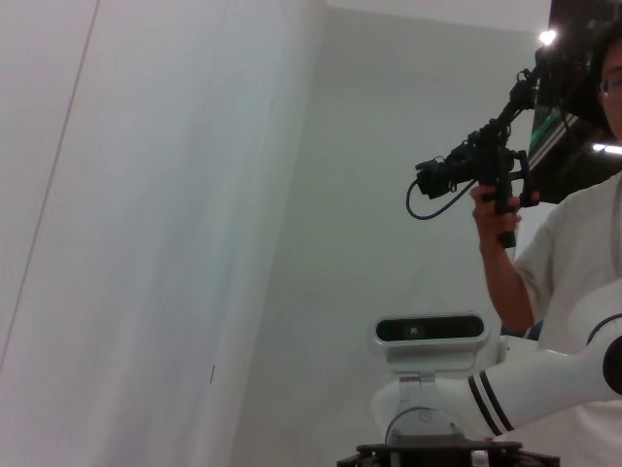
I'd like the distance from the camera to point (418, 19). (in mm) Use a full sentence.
The range from the camera to point (418, 19) is 1882 mm.
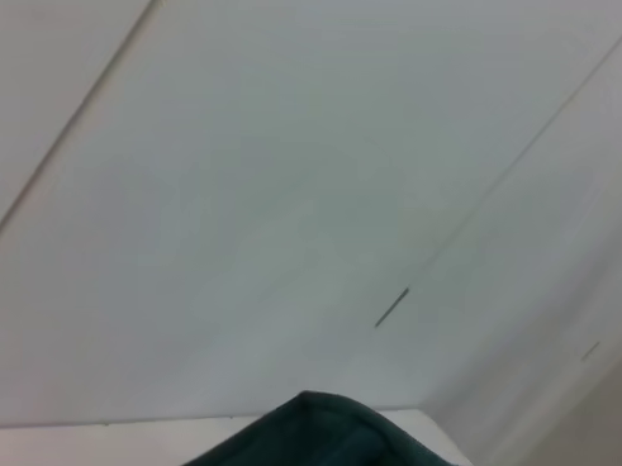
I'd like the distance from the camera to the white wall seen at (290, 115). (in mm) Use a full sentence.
The range from the camera to the white wall seen at (290, 115) is 399 mm.
